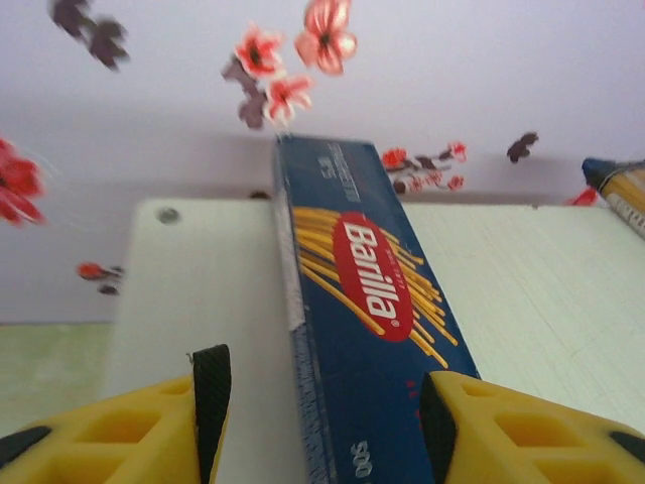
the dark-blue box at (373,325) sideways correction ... right 0.019 m
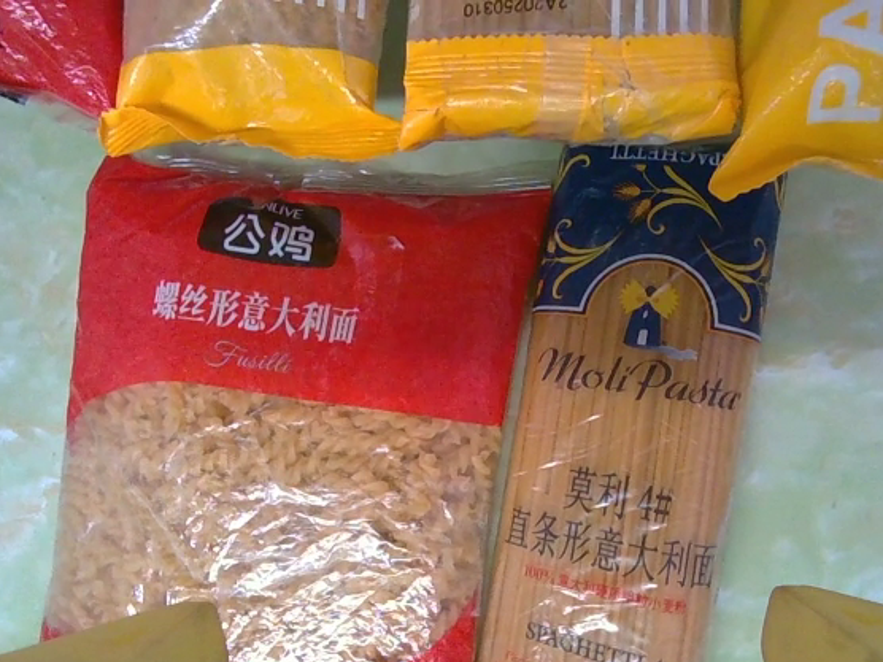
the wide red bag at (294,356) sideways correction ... left 0.067 m
